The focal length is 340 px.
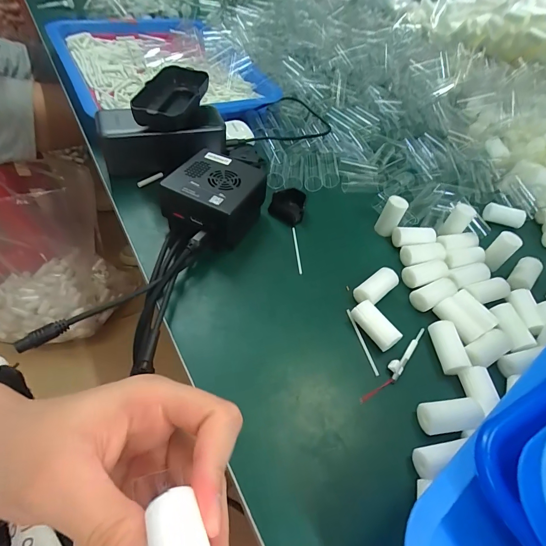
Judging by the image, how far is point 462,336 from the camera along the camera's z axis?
27.8cm

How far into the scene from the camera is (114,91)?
0.451 m

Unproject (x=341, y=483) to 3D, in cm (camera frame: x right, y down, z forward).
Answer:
(4.4, 13.4, 21.3)

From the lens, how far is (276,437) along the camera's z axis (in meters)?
0.231

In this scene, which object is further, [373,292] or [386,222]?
[386,222]

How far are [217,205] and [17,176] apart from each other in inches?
31.88

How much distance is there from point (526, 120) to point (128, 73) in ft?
1.873

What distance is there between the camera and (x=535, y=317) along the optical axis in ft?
0.976

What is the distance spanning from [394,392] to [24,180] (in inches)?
37.37

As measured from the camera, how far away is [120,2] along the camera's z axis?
596mm

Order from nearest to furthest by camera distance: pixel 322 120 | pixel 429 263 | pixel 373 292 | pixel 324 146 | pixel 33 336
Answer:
pixel 33 336 → pixel 373 292 → pixel 429 263 → pixel 324 146 → pixel 322 120

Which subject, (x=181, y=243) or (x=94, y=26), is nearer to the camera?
(x=181, y=243)

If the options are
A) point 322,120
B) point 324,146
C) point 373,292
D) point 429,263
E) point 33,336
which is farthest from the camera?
point 322,120

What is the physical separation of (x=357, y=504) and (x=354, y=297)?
0.154 m

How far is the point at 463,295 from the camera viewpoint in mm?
302

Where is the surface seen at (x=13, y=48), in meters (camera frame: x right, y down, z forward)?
(-0.572, -0.495, 0.740)

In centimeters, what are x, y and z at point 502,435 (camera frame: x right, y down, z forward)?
(12.5, 8.9, 18.3)

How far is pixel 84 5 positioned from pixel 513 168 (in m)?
0.820

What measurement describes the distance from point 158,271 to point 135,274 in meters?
0.887

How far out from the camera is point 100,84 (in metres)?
0.458

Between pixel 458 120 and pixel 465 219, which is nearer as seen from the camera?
pixel 465 219

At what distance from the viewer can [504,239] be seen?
330mm

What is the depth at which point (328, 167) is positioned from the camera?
0.427 m
